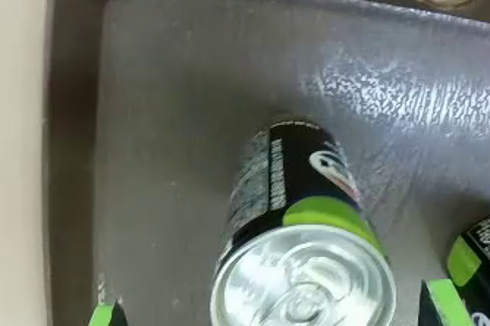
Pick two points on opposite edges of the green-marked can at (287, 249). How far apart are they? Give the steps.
Physical size ≈ 4.6 cm
Endpoints: (228, 236), (390, 272)
Size in the image = sqrt((390 - 228)^2 + (272 - 236)^2) = 166 px
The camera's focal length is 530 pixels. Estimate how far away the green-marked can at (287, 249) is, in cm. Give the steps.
Distance = focal length * physical size / size in the image = 530 * 4.6 / 166 = 14.7 cm
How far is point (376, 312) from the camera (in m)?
0.141
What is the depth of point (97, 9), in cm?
23.6
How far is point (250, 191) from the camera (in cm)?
17.5
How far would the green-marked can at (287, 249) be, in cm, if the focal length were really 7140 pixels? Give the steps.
Distance = focal length * physical size / size in the image = 7140 * 4.6 / 166 = 197.9 cm
